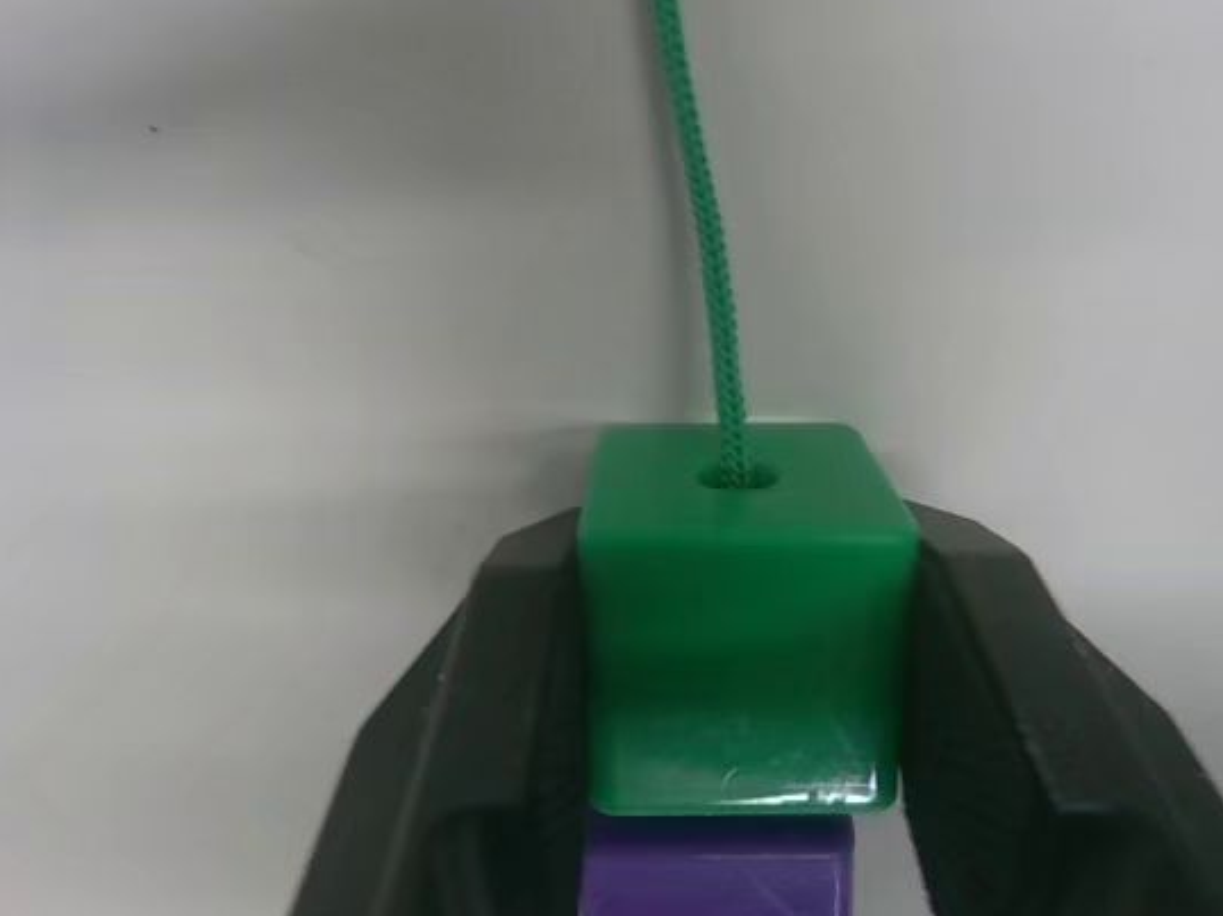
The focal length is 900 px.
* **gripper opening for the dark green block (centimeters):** 3
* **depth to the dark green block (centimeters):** 8
